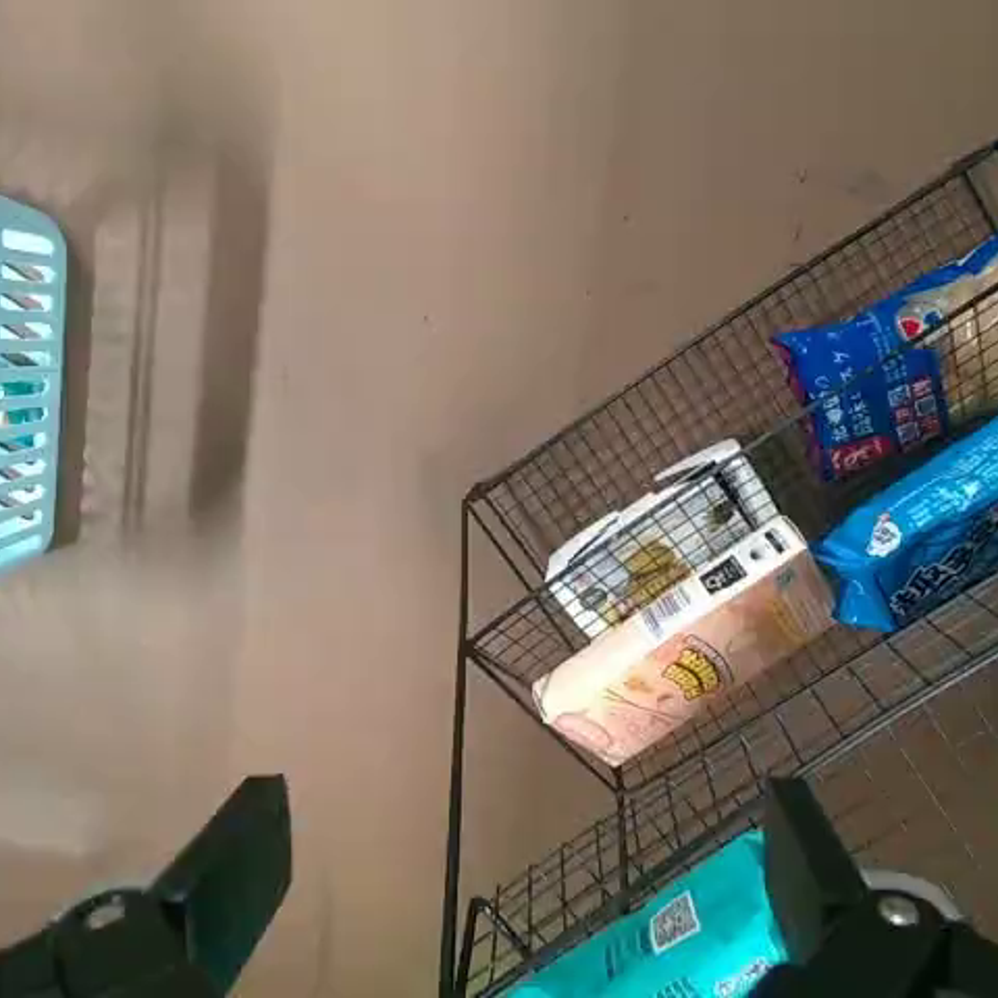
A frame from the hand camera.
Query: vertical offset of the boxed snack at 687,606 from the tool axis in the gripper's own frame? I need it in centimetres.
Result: Down 2.3 centimetres.
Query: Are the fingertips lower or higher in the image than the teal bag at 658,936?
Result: Higher.
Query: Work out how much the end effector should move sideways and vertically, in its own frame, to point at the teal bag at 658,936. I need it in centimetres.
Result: Right 3.2 centimetres, down 7.9 centimetres.
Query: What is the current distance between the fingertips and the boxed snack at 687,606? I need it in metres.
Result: Approximately 0.244 metres.
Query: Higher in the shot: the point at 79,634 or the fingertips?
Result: The point at 79,634.
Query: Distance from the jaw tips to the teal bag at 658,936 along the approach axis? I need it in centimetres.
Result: Approximately 6.7 centimetres.
